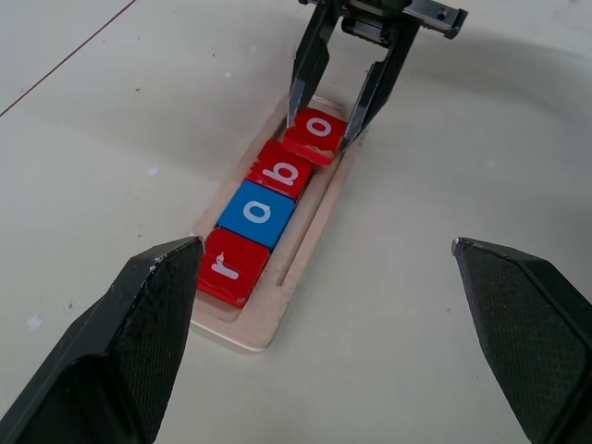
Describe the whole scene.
A pale wooden tray on a light-coloured surface holds a row of red and blue blocks with white letters on them. A dark gripper at the top is around the red block at the far end, and two more dark gripper fingers show at the left and right edges.
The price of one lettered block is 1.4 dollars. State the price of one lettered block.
1.4 dollars
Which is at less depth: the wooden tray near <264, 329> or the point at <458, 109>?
wooden tray near <264, 329>
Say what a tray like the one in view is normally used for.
It is normally used for holding small items together and keeping them in place.
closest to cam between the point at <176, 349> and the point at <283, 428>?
point at <176, 349>
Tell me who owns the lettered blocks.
I can't tell from the photo who owns the blocks.
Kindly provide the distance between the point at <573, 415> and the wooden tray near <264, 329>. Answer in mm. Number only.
122
